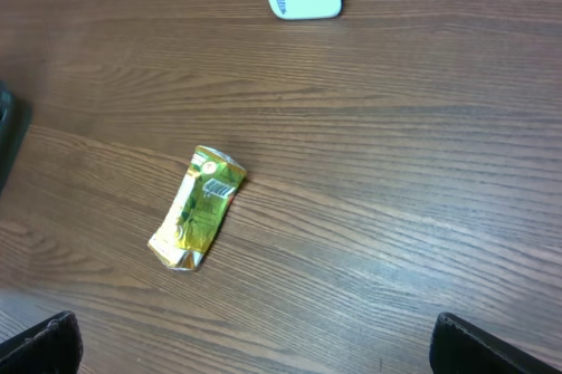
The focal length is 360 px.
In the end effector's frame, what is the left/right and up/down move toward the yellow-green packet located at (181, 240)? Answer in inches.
Move 3.1 inches to the left and 5.1 inches down.
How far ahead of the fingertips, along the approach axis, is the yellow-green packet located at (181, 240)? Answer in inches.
10.3 inches from the fingertips.
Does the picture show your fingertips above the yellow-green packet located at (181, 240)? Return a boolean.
False.
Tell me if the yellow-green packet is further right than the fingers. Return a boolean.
False
